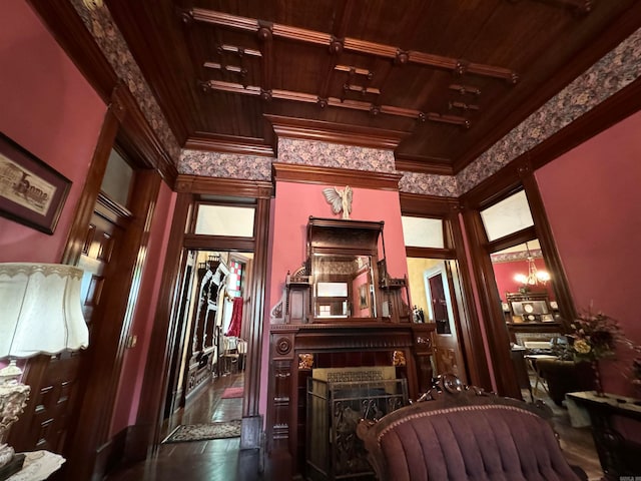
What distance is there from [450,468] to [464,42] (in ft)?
10.9

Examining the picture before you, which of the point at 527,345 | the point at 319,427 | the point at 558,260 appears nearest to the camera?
the point at 319,427

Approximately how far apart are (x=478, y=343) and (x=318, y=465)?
2.60 metres

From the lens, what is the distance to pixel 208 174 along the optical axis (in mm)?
3416

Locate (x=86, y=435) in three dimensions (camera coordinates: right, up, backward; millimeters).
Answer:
(-1868, -1556, -2000)

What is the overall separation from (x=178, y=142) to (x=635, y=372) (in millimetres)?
5134

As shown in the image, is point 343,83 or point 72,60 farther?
point 343,83

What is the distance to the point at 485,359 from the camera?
3.32 metres

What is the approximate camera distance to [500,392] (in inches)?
123

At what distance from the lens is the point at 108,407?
2.16m

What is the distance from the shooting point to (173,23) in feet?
7.25

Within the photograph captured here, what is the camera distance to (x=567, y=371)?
365 centimetres

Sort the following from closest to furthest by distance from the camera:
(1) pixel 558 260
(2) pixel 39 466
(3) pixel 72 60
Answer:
(2) pixel 39 466
(3) pixel 72 60
(1) pixel 558 260

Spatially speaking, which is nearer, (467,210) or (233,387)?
(467,210)

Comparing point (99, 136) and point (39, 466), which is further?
point (99, 136)

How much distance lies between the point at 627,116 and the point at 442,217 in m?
2.14

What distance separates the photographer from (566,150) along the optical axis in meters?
2.64

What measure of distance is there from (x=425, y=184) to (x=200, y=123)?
3.43m

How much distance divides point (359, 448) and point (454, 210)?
3455 mm

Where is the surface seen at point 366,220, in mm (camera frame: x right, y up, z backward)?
(552, 236, -3031)

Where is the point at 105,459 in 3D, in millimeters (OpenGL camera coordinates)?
(-1801, -1835, -2100)

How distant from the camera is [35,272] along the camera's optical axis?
3.01ft

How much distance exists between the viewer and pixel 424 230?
4000 millimetres
